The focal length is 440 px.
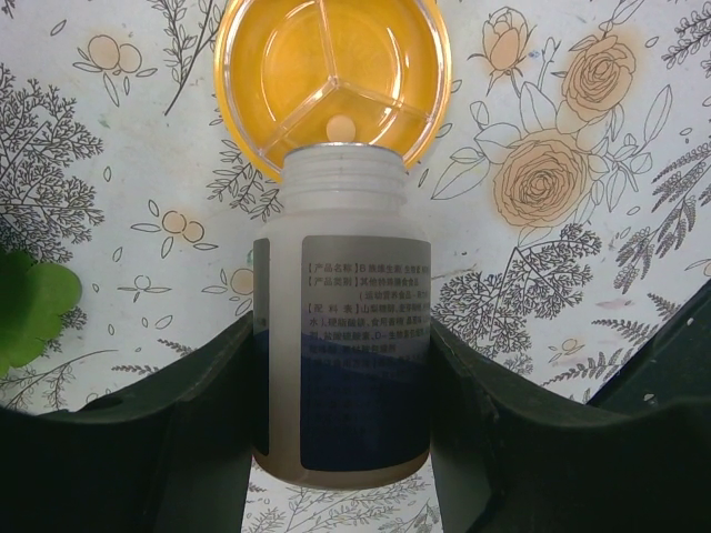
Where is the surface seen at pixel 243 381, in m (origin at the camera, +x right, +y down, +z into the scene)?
(-0.027, 0.029, 0.113)

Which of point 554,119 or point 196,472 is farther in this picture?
point 554,119

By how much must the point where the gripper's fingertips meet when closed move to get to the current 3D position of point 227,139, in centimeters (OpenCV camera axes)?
(-4.2, -6.5, 0.7)

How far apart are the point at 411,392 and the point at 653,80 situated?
0.15 m

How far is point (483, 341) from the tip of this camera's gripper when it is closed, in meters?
0.09

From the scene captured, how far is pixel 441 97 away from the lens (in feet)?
0.47

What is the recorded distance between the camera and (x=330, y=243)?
4.02 inches

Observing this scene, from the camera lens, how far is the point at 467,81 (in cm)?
15.4

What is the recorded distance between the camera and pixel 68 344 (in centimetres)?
19.2

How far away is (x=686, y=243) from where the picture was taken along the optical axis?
0.638 feet

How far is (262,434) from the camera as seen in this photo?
0.11 m

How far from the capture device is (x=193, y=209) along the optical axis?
167 mm

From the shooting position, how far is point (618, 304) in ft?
0.68

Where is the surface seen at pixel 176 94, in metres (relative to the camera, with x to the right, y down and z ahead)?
(-0.058, -0.060, 0.148)

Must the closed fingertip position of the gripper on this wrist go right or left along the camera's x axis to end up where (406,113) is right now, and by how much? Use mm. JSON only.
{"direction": "right", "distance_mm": 22}

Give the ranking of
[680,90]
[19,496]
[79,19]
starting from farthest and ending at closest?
[680,90], [79,19], [19,496]

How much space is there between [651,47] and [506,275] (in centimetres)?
9.9

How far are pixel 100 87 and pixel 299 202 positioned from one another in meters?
0.09

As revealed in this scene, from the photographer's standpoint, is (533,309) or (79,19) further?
(533,309)

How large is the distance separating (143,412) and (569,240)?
180 millimetres

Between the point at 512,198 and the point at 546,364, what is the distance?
0.317ft

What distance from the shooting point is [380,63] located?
145 mm

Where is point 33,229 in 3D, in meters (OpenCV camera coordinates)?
(-0.120, -0.016, 0.165)

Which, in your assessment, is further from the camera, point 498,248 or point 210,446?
point 498,248

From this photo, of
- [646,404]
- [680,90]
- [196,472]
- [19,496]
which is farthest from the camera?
[646,404]

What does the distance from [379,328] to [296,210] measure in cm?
3.8

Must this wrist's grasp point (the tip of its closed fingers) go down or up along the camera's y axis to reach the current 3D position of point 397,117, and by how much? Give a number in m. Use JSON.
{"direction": "up", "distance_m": 0.072}
